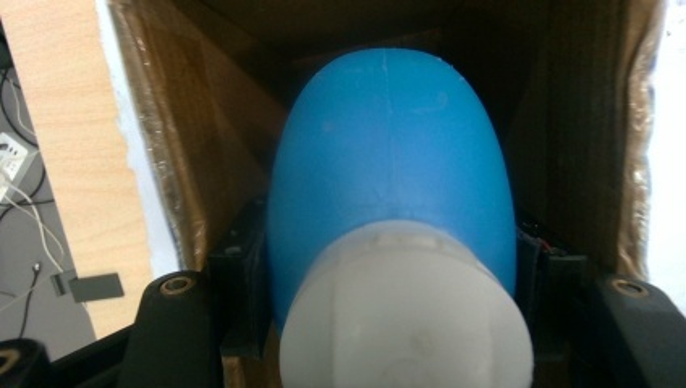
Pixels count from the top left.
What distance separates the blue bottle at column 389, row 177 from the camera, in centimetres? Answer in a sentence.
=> Measured from the camera, the blue bottle at column 389, row 177 is 6.4 centimetres away.
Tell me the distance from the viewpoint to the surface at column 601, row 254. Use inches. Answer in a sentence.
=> In this image, the depth of the surface at column 601, row 254 is roughly 2.6 inches.
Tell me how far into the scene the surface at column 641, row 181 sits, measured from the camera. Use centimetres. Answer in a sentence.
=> The surface at column 641, row 181 is at a depth of 6.6 centimetres.
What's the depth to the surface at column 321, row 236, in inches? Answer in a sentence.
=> Measured from the camera, the surface at column 321, row 236 is 2.6 inches away.
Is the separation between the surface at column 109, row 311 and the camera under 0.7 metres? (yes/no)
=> Yes.
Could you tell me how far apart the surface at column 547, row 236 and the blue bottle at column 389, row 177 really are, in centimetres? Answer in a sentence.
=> The vector from the surface at column 547, row 236 to the blue bottle at column 389, row 177 has a length of 3.9 centimetres.
